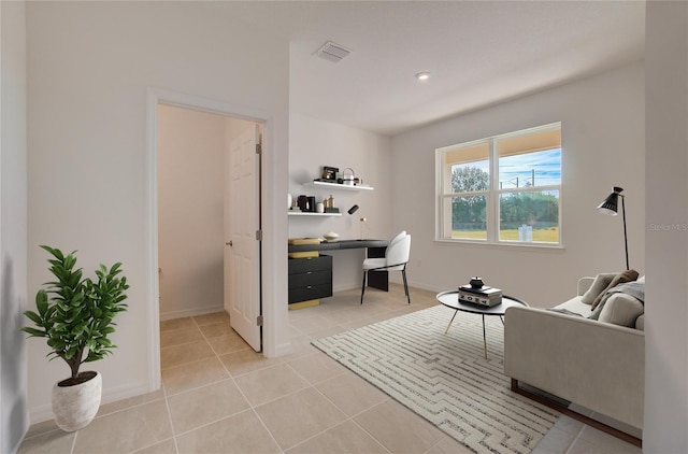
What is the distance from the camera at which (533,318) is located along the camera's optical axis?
1.79m

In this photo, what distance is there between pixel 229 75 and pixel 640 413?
10.5ft

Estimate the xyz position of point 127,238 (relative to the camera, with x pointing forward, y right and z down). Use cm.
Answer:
(190, -140, 7)

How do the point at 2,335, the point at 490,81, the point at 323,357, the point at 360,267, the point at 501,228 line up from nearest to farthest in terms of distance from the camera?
the point at 2,335 → the point at 323,357 → the point at 490,81 → the point at 501,228 → the point at 360,267

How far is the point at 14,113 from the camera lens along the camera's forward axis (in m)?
1.51

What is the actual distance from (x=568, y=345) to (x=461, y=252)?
287 cm

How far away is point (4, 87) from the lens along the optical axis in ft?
4.66

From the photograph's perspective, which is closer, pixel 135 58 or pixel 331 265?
pixel 135 58

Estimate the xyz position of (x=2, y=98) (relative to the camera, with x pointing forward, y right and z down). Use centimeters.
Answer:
(140, -163, -61)

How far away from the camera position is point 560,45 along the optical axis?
2.63 meters

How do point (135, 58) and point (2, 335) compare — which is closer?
point (2, 335)

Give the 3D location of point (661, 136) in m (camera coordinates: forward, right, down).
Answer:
(1.33, 1.43, -0.41)

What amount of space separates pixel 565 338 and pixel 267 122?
8.26 ft

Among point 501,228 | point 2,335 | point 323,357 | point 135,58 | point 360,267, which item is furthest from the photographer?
point 360,267

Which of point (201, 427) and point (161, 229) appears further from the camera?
point (161, 229)

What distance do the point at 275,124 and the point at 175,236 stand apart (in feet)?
6.56

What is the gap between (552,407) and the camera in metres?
1.77

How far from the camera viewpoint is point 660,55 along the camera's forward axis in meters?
1.32

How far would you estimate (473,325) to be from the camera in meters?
3.16

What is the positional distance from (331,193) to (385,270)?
150 cm

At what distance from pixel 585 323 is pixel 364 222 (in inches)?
147

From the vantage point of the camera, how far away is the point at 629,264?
9.77 feet

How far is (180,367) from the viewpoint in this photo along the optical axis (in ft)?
7.51
